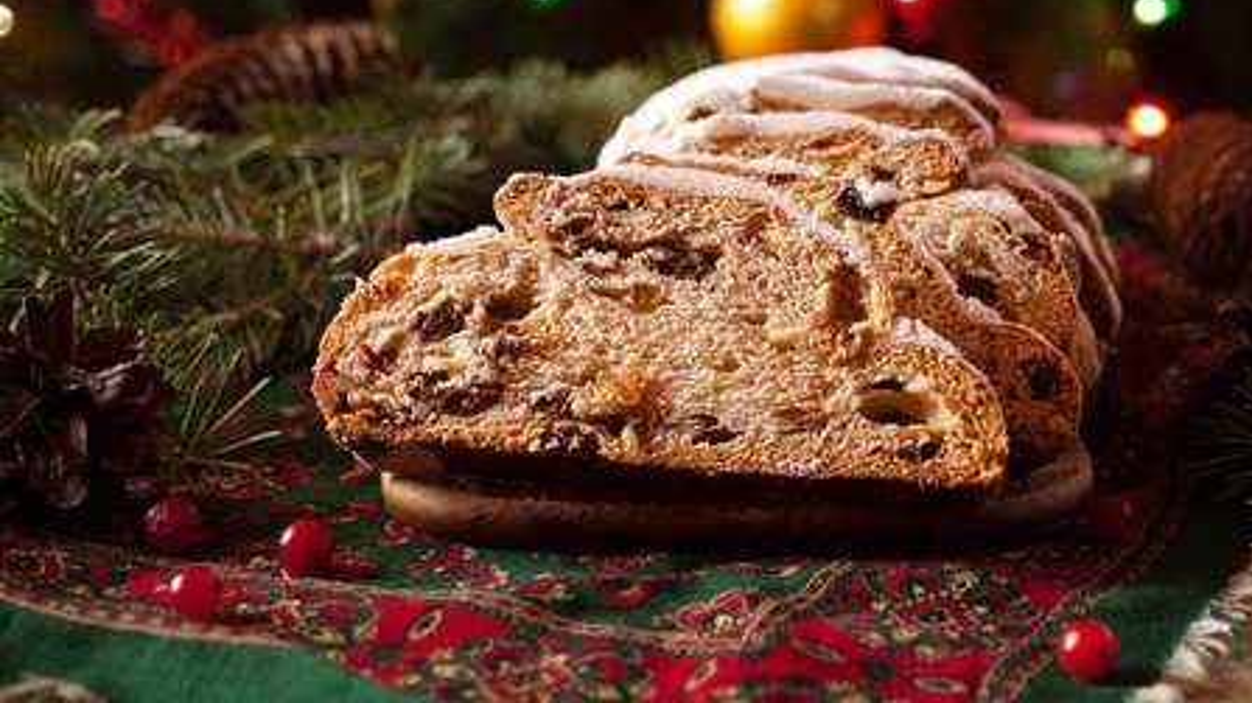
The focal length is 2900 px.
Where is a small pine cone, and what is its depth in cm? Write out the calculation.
Pixel: (273, 74)
Edges: (135, 105), (401, 46)
Size in the image = sqrt((401 - 135)**2 + (105 - 46)**2) = 272 px
Physical size ~ 8.1 cm
Distance = focal length * physical size / size in the image = 2900 * 8.1 / 272 = 86.4 cm
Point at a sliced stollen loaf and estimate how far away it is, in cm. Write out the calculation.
Pixel: (656, 357)
Edges: (331, 329), (987, 385)
Size in the image = sqrt((987 - 331)**2 + (385 - 329)**2) = 658 px
Physical size ~ 13.9 cm
Distance = focal length * physical size / size in the image = 2900 * 13.9 / 658 = 61.3 cm
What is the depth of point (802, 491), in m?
0.598
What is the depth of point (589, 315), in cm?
61.5
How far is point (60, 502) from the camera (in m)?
0.608
